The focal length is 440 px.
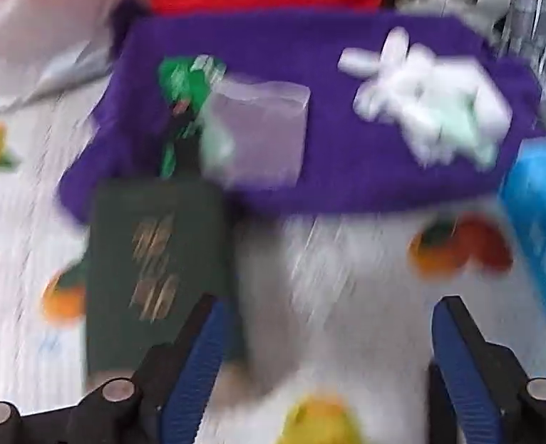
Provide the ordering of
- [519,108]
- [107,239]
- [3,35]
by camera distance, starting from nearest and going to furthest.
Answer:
[107,239] → [3,35] → [519,108]

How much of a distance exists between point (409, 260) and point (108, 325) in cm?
19.2

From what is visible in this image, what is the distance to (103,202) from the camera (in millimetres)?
225

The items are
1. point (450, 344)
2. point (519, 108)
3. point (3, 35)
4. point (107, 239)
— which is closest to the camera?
point (450, 344)

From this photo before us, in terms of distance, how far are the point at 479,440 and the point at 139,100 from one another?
316mm

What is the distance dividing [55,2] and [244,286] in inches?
9.99

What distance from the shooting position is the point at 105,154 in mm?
267

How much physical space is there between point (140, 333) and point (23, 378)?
0.115 meters

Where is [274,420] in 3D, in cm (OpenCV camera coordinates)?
(-0.2, 11.0, 22.6)

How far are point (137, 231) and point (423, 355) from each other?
17.9 cm

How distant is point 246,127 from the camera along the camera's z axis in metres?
0.321

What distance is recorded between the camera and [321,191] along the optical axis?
27.0cm

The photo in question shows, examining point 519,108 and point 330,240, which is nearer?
point 330,240

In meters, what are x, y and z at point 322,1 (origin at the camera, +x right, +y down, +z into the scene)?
(0.042, -0.207, 0.373)

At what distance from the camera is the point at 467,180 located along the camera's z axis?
0.928ft

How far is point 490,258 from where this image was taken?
284 millimetres

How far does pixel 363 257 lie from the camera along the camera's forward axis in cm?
28.2

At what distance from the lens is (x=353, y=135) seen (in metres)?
0.329

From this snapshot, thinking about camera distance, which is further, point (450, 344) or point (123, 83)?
point (123, 83)

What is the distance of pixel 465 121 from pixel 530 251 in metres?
0.104

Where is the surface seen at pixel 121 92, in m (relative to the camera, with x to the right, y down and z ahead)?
(-0.116, -0.095, 0.308)

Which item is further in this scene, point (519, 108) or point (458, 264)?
point (519, 108)

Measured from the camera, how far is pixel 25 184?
302 millimetres
